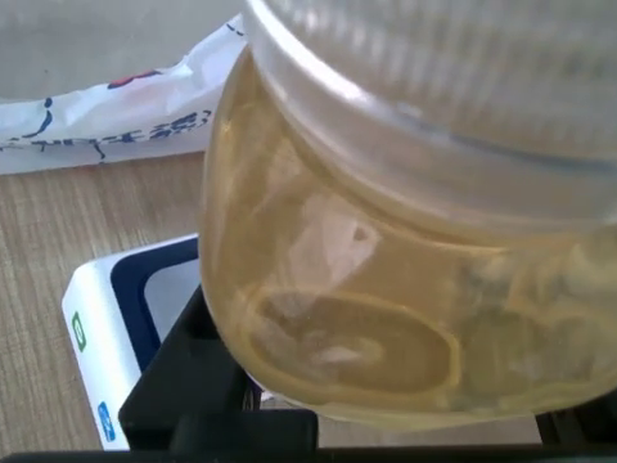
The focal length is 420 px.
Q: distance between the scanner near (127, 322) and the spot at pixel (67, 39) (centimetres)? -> 23.7 centimetres
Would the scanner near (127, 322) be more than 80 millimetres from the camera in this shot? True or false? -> True
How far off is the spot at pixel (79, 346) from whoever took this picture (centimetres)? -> 21.1 centimetres
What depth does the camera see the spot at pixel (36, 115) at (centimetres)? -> 20.4 centimetres
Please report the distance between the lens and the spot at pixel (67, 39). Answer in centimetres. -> 31.4 centimetres
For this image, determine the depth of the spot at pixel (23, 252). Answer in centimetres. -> 23.8 centimetres
